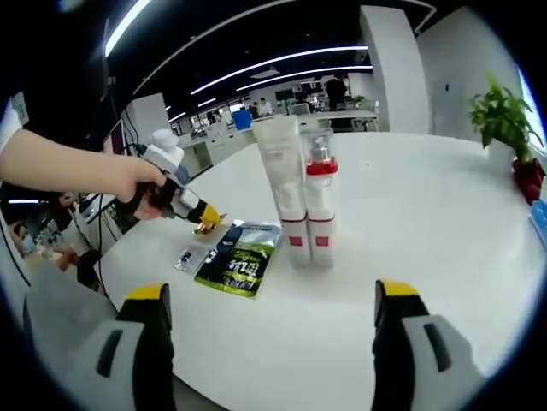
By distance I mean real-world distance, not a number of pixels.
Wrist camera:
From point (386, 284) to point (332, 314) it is 0.10 meters.
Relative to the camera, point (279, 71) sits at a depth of 4.35 meters.
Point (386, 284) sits 0.09 meters from the camera.
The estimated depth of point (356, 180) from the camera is 0.41 meters.
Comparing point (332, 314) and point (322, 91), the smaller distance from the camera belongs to point (332, 314).
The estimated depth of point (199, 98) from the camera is 4.60 meters.
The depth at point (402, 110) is 1.73 meters.
